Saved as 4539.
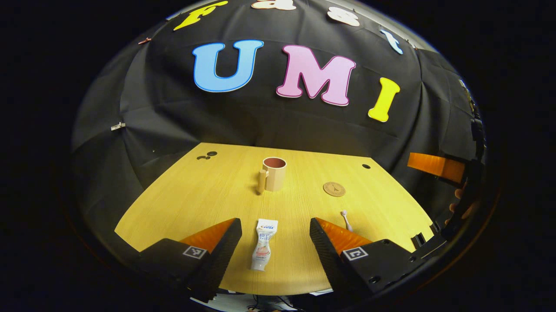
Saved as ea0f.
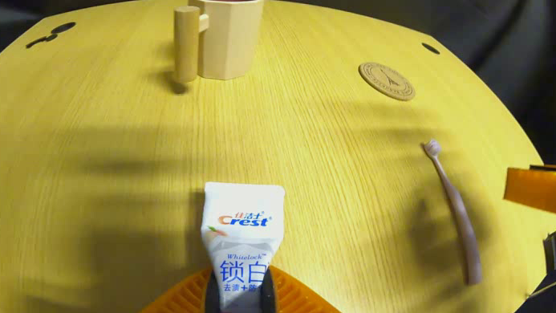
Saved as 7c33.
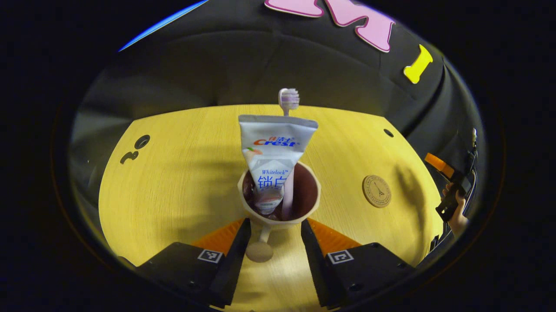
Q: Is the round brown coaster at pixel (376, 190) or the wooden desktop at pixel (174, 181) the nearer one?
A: wooden desktop
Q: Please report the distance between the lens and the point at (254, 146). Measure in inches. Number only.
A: 3.9
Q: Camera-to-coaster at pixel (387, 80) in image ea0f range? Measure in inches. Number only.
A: 13.1
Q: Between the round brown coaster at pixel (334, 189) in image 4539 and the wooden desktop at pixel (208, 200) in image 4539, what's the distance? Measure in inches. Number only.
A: 17.1
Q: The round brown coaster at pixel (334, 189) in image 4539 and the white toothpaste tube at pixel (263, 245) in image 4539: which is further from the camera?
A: round brown coaster
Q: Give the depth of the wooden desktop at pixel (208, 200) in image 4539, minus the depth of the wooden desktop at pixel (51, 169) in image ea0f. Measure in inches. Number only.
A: 8.4
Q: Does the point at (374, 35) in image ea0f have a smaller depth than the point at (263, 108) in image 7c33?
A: No
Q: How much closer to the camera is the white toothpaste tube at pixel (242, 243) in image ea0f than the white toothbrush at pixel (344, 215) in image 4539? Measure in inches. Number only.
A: 9.0
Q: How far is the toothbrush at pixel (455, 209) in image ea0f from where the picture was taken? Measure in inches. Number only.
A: 8.6
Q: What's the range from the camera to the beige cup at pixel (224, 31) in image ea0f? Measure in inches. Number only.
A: 8.3
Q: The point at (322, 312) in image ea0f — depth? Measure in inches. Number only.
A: 3.7
